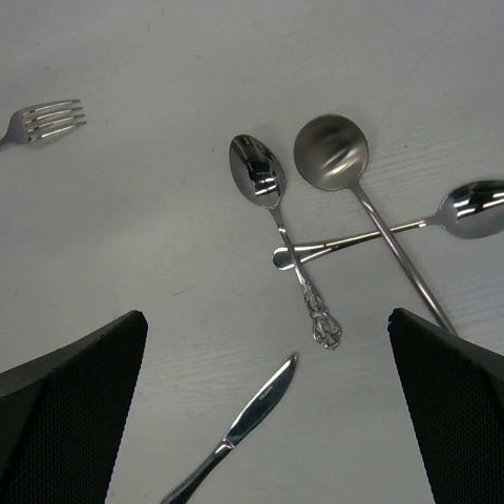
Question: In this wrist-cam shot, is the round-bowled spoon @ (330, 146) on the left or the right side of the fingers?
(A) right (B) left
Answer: A

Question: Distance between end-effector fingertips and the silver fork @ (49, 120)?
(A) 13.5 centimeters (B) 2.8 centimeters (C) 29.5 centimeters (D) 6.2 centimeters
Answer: C

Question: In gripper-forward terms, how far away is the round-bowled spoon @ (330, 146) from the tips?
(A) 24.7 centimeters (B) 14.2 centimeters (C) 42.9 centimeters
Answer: B

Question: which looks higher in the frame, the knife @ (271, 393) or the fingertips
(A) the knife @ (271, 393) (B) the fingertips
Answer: B

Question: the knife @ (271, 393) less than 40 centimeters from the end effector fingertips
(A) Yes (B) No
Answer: A

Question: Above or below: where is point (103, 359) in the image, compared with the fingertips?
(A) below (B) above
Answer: A

